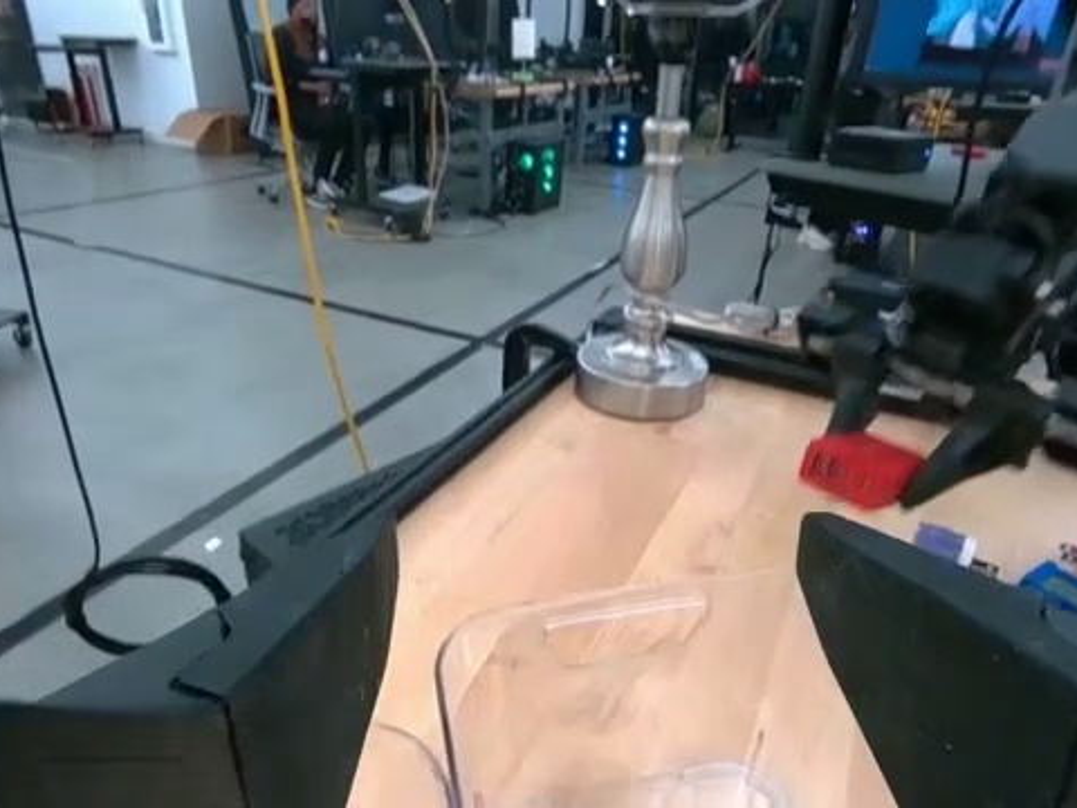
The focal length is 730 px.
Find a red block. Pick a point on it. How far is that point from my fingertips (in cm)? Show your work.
Where the fingertips would meet: pixel (596, 539), depth ≈ 11.0 cm
Red block: pixel (860, 467), depth ≈ 37.6 cm
Ahead = object depth - fingertip depth = 37.6 - 11.0 = 26.6 cm
Right of the fingertips ≈ 16.2 cm
Down from the fingertips ≈ 1.0 cm
Distance = √(ahead² + right² + down²) = √(26.6² + 16.2² + 1.0²) = 31.2 cm
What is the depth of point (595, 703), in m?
0.373
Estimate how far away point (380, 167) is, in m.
4.563
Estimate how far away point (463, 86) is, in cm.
441.7
